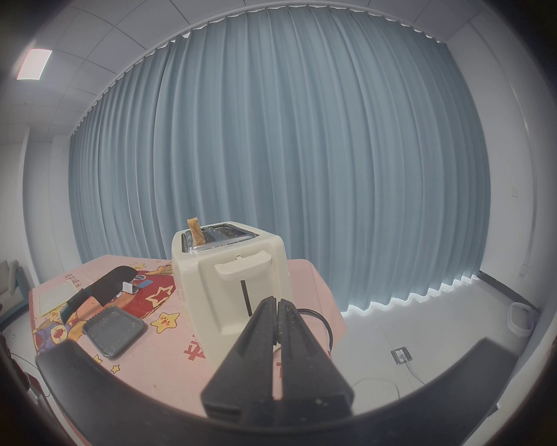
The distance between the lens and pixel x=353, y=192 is 35.3 in.
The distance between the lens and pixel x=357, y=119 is 31.7 in.
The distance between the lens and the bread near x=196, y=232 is 6.3 in.
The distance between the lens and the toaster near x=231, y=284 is 5.1 in.
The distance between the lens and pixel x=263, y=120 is 35.0 in.
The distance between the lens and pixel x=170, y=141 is 37.1 in.
